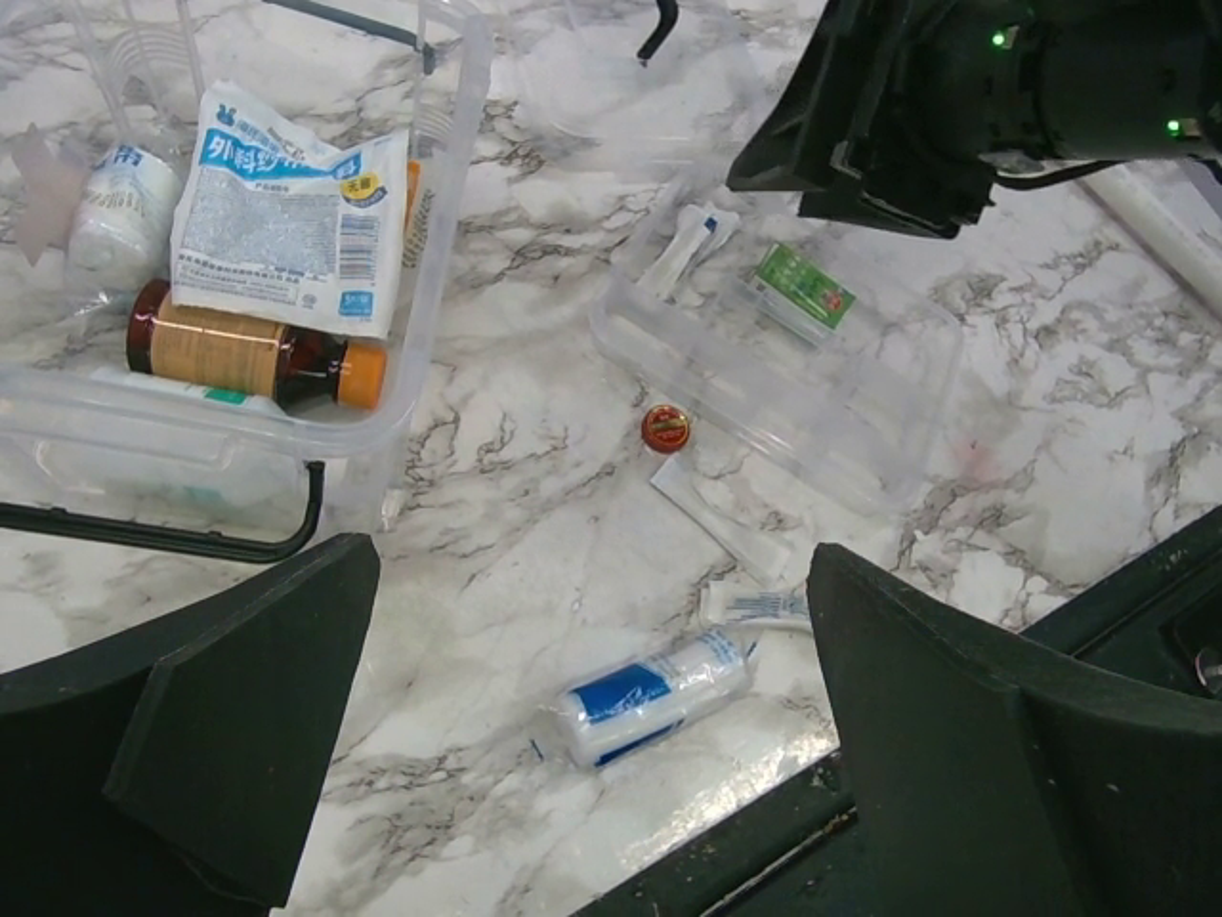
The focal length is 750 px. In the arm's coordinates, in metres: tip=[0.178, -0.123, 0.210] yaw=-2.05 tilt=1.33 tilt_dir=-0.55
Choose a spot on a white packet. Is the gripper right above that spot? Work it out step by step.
White packet: pixel (287, 218)
Where the gripper would land: (471, 701)
Gap right in the image ≈ -0.100 m
Gap up in the image ≈ 0.186 m
Image right, in the arm's axes = (cos(yaw), sin(yaw)) = (cos(-2.05), sin(-2.05)) = (-0.461, -0.887)
Image up, in the arm's axes = (-sin(yaw), cos(yaw)) = (0.887, -0.461)
Move = gap right × image right + gap up × image up = -0.100 × (-0.461, -0.887) + 0.186 × (0.887, -0.461) = (0.211, 0.003) m
New position = tip + move = (0.178, -0.123) + (0.211, 0.003) = (0.389, -0.120) m
Distance to move = √(0.211² + 0.003²) = 0.211 m
Lined up (within 0.02 m)? 0.211 ≥ 0.02, so no
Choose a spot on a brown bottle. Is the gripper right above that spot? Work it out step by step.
Brown bottle: pixel (210, 348)
Where the gripper would land: (471, 701)
Gap right in the image ≈ -0.121 m
Gap up in the image ≈ 0.127 m
Image right, in the arm's axes = (cos(yaw), sin(yaw)) = (cos(-2.05), sin(-2.05)) = (-0.461, -0.887)
Image up, in the arm's axes = (-sin(yaw), cos(yaw)) = (0.887, -0.461)
Move = gap right × image right + gap up × image up = -0.121 × (-0.461, -0.887) + 0.127 × (0.887, -0.461) = (0.168, 0.049) m
New position = tip + move = (0.178, -0.123) + (0.168, 0.049) = (0.346, -0.074) m
Distance to move = √(0.168² + 0.049²) = 0.175 m
Lined up (within 0.02 m)? 0.175 ≥ 0.02, so no
